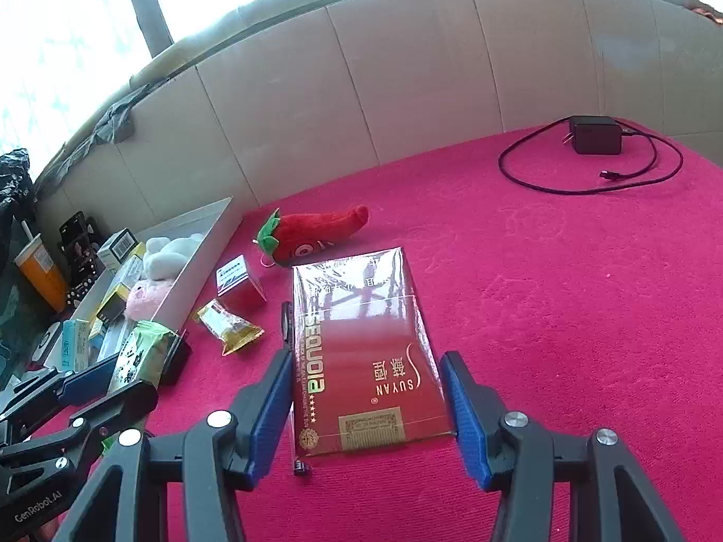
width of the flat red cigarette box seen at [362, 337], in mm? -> 49
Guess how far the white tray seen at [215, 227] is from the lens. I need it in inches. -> 14.8
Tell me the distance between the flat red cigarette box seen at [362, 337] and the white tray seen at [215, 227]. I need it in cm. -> 33.4
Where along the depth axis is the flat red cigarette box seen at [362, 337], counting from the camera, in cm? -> 11.4
